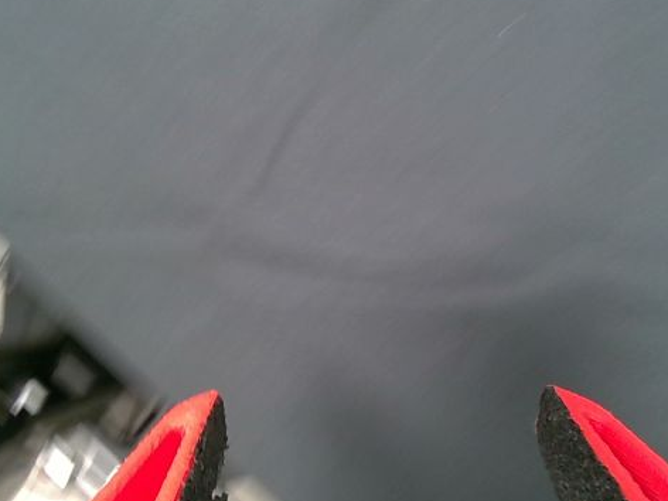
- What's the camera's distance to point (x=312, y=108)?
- 16.6cm.
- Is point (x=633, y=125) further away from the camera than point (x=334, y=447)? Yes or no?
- No.
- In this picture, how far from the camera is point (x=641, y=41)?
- 14.6cm.
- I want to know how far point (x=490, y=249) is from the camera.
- 16.0cm.
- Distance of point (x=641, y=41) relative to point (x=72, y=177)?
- 17.7cm.
